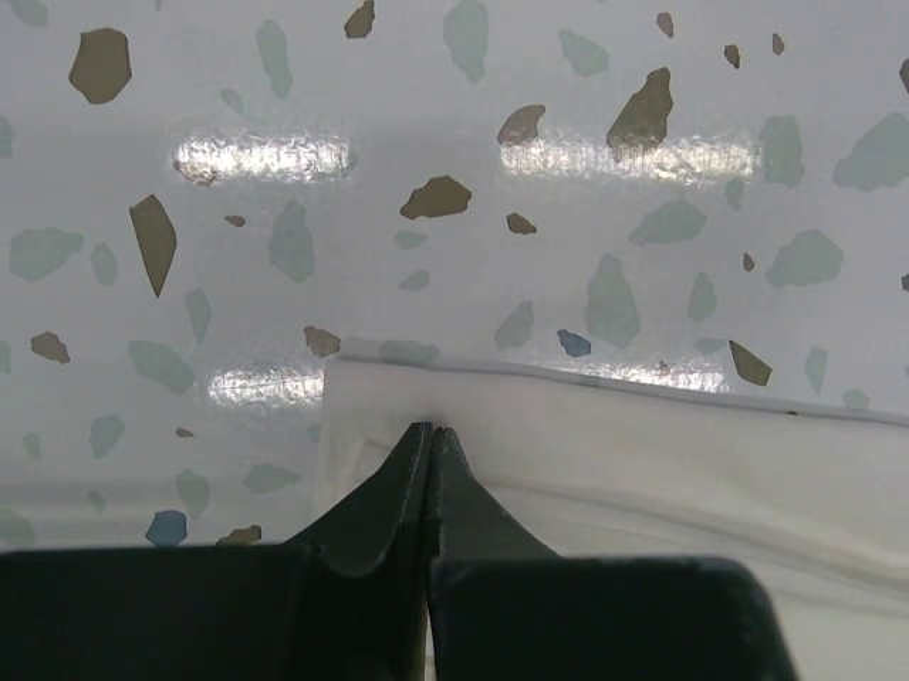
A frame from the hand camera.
how far is the white cloth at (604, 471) away from the gripper tips
(1) 12.1 centimeters
(2) 5.8 centimeters

2

